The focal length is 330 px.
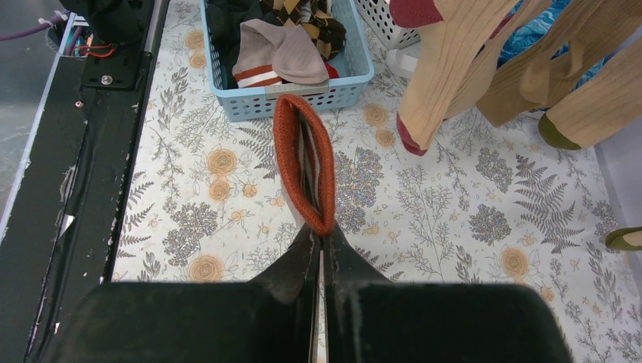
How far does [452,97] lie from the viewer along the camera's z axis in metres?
0.29

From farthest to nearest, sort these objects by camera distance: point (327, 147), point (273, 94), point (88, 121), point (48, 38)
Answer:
point (48, 38) → point (88, 121) → point (273, 94) → point (327, 147)

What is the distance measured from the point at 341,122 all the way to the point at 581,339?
0.44m

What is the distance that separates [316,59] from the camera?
1.361 ft

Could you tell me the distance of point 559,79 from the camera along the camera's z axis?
0.42m

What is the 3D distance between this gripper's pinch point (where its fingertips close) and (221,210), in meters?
0.31

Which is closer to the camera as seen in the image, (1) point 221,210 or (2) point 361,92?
(1) point 221,210

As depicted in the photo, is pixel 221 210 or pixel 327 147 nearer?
pixel 327 147

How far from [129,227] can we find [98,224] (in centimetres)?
3.7

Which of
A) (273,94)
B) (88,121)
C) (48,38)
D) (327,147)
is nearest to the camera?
(327,147)

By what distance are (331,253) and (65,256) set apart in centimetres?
43.0

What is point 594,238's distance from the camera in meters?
0.48

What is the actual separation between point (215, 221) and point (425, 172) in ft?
1.00

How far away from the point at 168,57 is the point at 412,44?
0.39m

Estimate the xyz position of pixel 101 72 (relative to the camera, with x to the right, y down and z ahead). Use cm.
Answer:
(-32.1, -16.3, 46.5)

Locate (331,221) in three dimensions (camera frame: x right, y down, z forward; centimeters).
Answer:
(0.3, 1.3, 12.0)

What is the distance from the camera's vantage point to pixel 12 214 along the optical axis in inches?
15.52

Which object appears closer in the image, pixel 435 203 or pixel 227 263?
pixel 227 263

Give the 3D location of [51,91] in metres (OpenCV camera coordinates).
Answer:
(-0.381, -0.131, 0.452)

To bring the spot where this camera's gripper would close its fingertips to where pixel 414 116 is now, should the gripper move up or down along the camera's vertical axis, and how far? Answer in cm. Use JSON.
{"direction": "up", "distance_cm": 8.7}

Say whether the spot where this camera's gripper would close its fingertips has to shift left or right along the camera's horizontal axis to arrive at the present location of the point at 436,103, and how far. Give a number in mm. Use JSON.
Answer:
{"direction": "right", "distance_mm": 104}

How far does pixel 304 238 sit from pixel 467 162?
0.45m

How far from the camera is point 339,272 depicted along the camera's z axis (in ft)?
0.28

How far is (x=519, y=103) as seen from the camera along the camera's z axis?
453 millimetres

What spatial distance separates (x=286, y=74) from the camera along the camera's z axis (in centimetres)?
40.1

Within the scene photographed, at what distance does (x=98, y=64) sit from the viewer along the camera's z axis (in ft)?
1.54

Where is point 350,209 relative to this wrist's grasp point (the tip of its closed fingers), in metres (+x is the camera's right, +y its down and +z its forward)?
(0.036, 0.015, 0.301)
